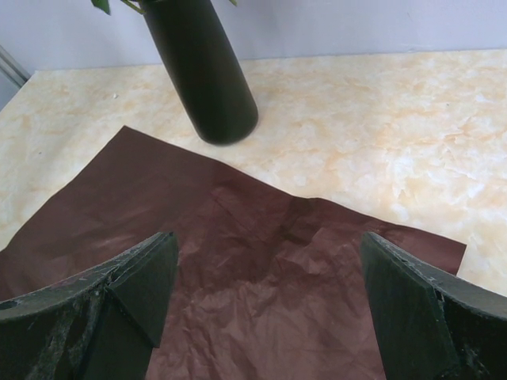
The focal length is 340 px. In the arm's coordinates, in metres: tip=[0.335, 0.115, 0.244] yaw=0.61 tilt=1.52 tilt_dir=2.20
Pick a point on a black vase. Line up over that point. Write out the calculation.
Black vase: at (194, 47)
Spot straight below the gripper: (323, 354)
Offset right in the picture ≈ -0.108 m
Offset up in the picture ≈ 0.303 m
Picture right, in the arm's axes = (cos(yaw), sin(yaw)) = (cos(0.61), sin(0.61)) = (0.820, 0.573)
Picture up, in the arm's axes = (-sin(yaw), cos(yaw)) = (-0.573, 0.820)
Move = offset right · picture right + offset up · picture up = -0.108 · (0.820, 0.573) + 0.303 · (-0.573, 0.820) = (-0.262, 0.187) m
New position = tip + move = (0.335, 0.115) + (-0.262, 0.187) = (0.073, 0.302) m
Length of the move = √((-0.262)² + 0.187²) = 0.322 m
Lined up before the move (within 0.02 m)? 0.322 ≥ 0.02, so no
